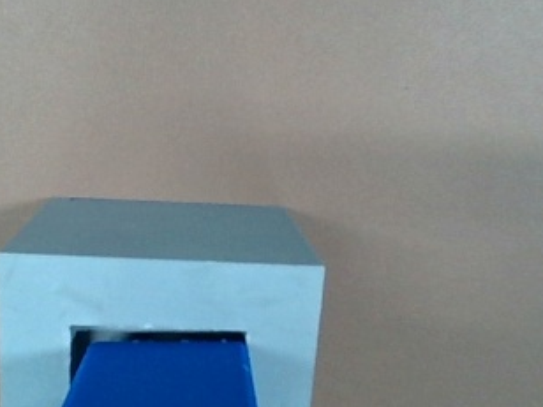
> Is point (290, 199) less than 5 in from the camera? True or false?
False
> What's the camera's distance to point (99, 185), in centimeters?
25.5 cm
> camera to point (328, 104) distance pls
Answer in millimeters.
261 mm
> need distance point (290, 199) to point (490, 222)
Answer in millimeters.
82 mm
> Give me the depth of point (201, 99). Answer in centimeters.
25.4 cm
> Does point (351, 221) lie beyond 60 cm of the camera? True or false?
False
